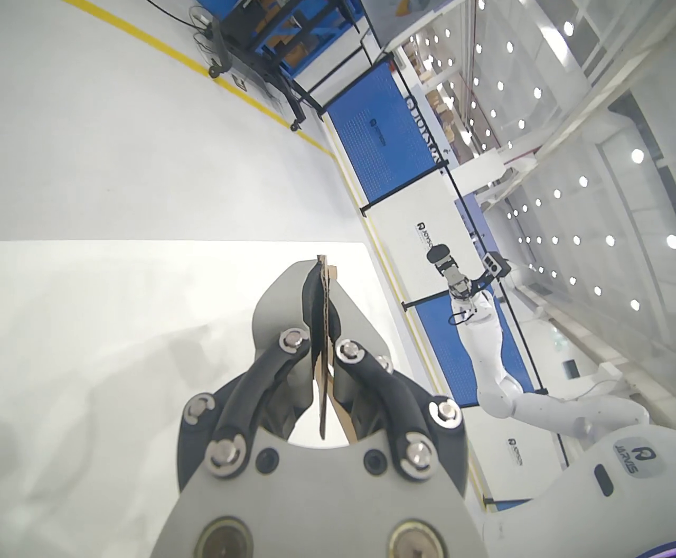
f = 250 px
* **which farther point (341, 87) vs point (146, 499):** Point (341, 87).
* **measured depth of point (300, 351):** 0.09 meters.
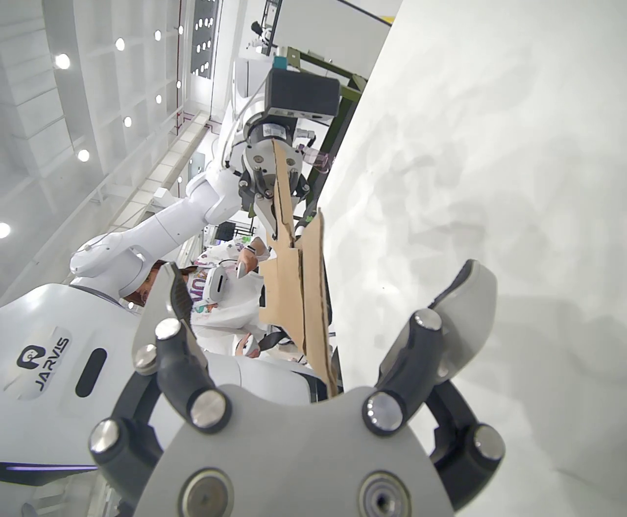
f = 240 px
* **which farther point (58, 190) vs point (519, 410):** Point (58, 190).
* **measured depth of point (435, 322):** 0.08 meters.
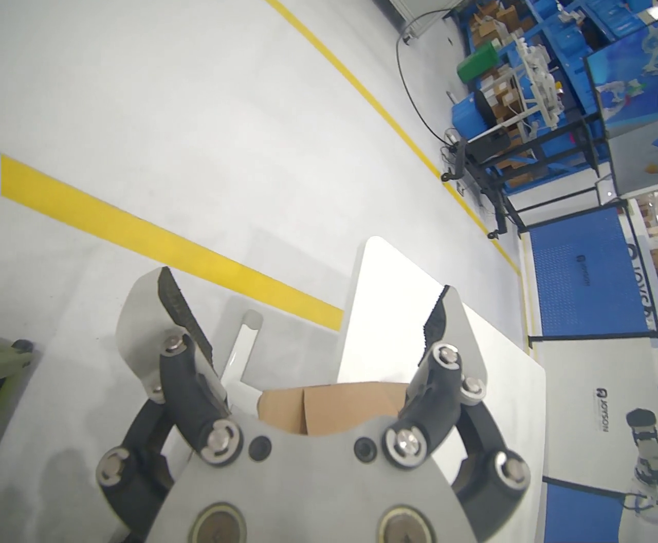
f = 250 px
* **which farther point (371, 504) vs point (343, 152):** Point (343, 152).
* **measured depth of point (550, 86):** 1.61 meters.
